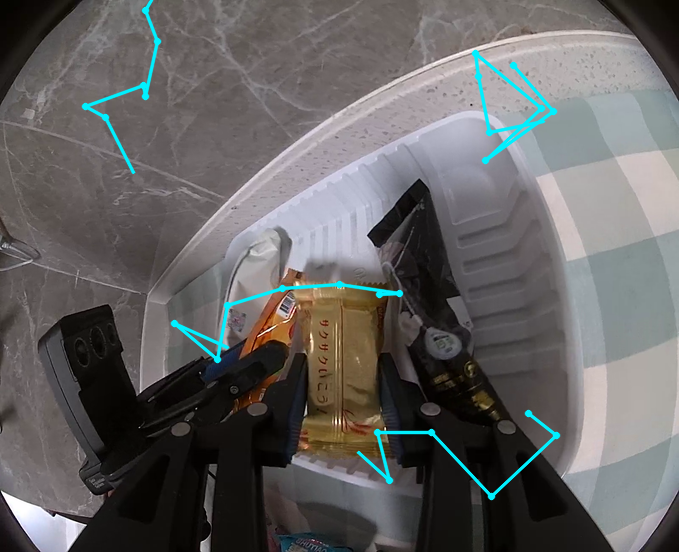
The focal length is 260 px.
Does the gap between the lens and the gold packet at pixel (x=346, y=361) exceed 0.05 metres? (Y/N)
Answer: Y
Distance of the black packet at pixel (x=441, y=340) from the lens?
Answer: roughly 0.093 metres
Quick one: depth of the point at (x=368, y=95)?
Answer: roughly 0.129 metres
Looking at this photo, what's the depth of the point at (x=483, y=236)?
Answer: roughly 0.126 metres
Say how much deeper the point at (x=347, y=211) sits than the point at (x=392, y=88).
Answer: roughly 0.074 metres
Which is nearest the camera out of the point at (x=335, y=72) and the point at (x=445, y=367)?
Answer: the point at (x=445, y=367)
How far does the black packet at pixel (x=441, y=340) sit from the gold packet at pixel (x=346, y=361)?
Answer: roughly 0.042 metres
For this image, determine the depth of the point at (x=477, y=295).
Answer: roughly 0.123 metres
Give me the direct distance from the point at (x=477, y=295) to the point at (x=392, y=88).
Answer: roughly 0.130 metres
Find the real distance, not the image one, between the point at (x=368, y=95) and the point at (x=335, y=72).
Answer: roughly 0.027 metres
